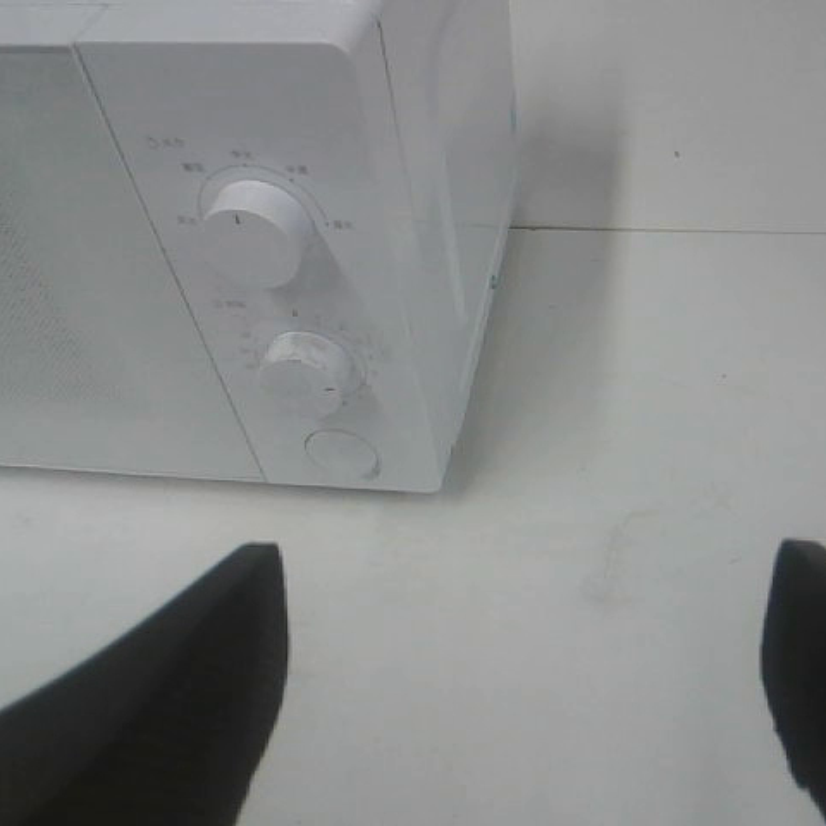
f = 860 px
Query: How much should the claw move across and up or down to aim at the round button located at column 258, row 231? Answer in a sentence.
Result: That's 9.0 cm to the left and 1.2 cm up.
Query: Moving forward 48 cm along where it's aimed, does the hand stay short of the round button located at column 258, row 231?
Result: No.
